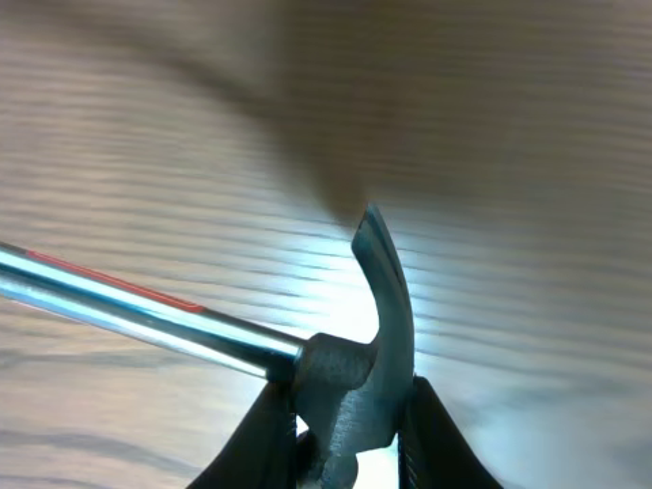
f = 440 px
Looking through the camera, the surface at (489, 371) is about 17.8 centimetres away.
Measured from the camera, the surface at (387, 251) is 8.5 centimetres away.
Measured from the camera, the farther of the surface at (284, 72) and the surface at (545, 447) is the surface at (545, 447).
